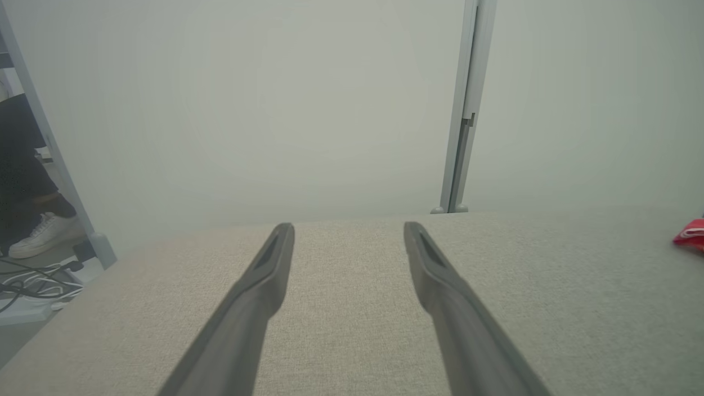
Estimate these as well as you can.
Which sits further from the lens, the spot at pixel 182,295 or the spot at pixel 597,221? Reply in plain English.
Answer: It's the spot at pixel 597,221.
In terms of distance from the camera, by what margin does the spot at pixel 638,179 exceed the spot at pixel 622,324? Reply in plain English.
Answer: 57.1 cm behind.
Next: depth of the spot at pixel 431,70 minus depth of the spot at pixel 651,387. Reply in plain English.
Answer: Something like 47.0 cm.
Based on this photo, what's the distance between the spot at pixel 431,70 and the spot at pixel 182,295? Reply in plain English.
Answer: It comes to 67.7 cm.
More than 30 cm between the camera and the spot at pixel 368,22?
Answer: yes
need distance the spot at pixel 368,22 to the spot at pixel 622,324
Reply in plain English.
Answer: Straight line: 67.0 cm.
